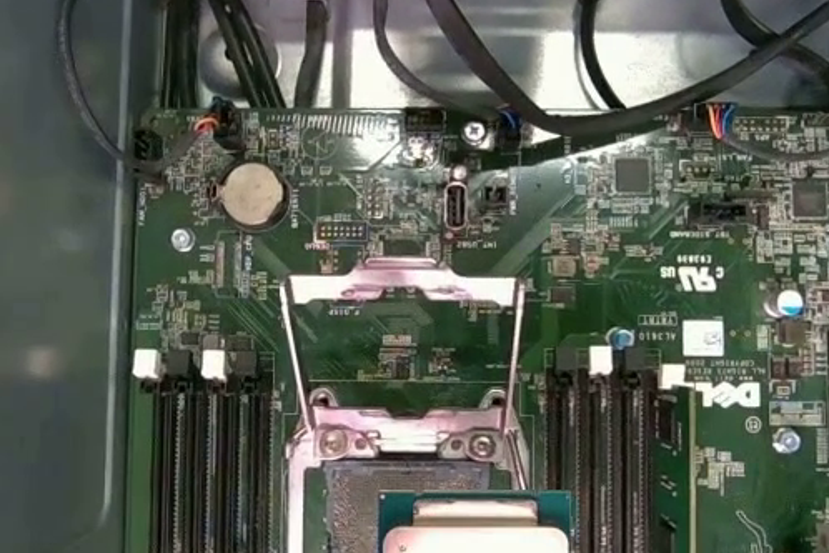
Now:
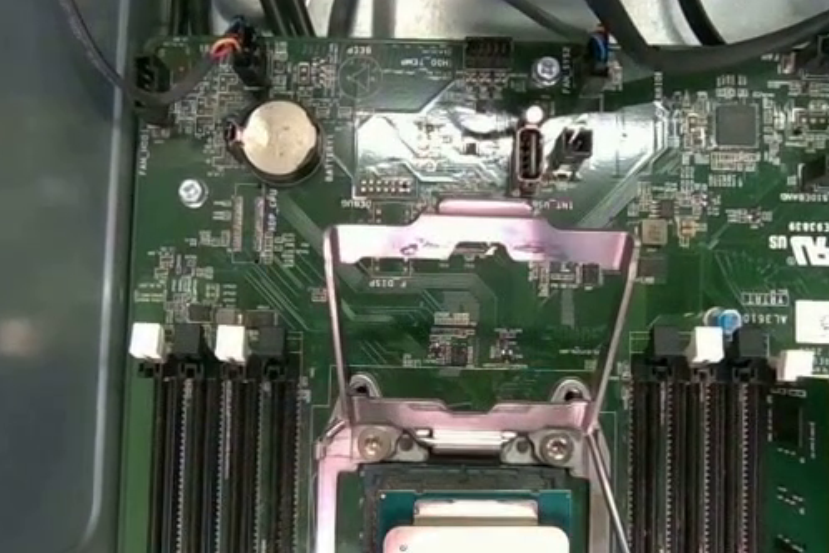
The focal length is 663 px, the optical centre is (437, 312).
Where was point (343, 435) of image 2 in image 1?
[308, 438]
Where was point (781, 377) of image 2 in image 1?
[660, 385]
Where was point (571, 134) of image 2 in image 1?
[490, 188]
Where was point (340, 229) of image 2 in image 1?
[293, 279]
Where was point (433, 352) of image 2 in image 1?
[382, 368]
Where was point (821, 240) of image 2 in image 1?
[704, 270]
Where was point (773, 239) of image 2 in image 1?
[663, 269]
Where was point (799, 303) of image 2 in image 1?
[686, 323]
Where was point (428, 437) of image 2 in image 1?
[377, 438]
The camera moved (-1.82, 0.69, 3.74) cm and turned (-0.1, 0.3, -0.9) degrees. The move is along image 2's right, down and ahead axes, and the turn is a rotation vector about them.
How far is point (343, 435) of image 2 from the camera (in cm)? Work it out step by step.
In image 1: (308, 438)
Lens distortion: small
Corrected for the turn = (308, 438) rotated by (0.1, -0.3, 0.9) degrees = (302, 435)
Disparity in x = 302 − 343 = -41 px
Pixels from centre = 302 − 437 = -135 px
Depth = (focal length × move right − pixels from centre × move ahead) / disparity = (663 × (-1.82) − (-135) × 3.74) / (-41) = (-1206.66 − (-504.9)) / (-41) = -701.76 / (-41) = 17.1 cm
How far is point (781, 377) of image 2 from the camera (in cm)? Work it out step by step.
In image 1: (660, 385)
Lens distortion: small
Corrected for the turn = (660, 385) rotated by (0.1, -0.3, 0.9) degrees = (655, 387)
Disparity in x = 655 − 781 = -126 px
Pixels from centre = 655 − 437 = 218 px
Depth = (focal length × move right − pixels from centre × move ahead) / disparity = (663 × (-1.82) − 218 × 3.74) / (-126) = (-1206.66 − 815.32) / (-126) = -2021.98 / (-126) = 16.0 cm
